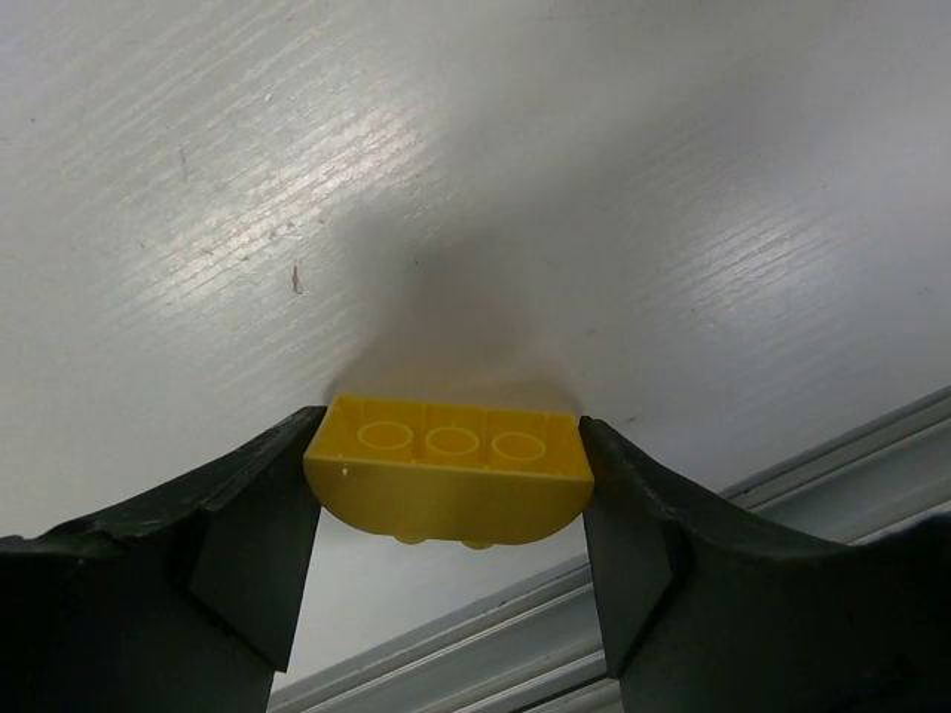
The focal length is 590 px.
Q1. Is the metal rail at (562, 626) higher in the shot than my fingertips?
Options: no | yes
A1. no

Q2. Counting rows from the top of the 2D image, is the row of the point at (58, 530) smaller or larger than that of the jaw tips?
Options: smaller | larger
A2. larger

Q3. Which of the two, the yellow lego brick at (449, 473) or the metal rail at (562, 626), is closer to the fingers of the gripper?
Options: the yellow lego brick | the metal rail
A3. the yellow lego brick

